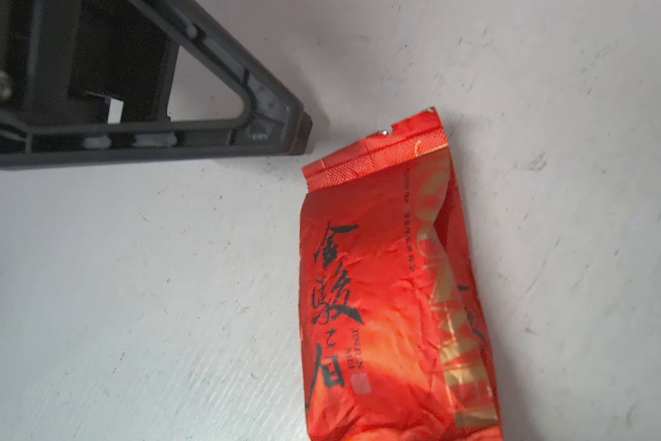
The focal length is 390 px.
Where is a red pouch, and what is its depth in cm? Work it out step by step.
Position in the image: (396, 356)
Opposite edges: (301, 326), (478, 302)
Span in the image = √((478 − 301)² + (326 − 302)²) = 179 px
Physical span ≈ 5.1 cm
Depth = focal length × physical span ÷ span in the image = 390 × 5.1 ÷ 179 = 11.1 cm
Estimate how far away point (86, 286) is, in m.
0.213
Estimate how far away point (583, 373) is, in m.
0.100
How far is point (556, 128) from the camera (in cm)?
11.8
